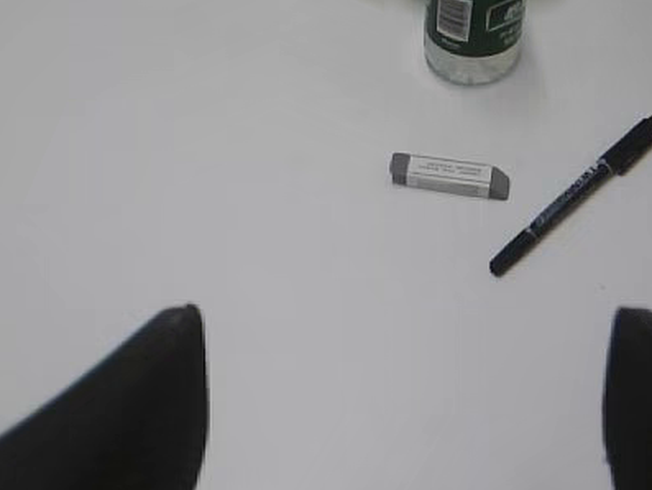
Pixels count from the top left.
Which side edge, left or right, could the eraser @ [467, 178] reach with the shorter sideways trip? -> right
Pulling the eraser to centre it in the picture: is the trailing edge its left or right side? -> right
